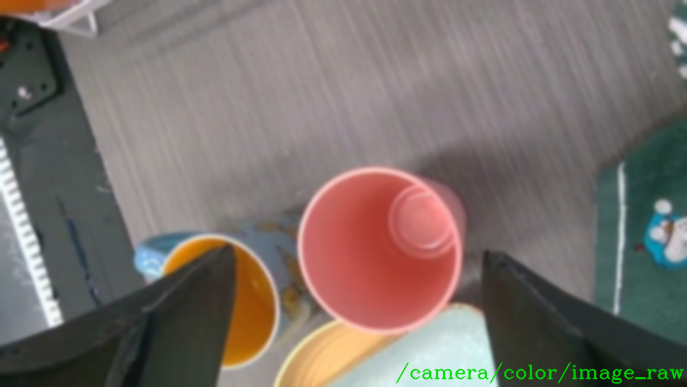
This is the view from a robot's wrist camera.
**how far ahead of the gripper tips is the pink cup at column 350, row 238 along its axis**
About 114 millimetres

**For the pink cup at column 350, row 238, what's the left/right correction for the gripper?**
Left by 7 millimetres

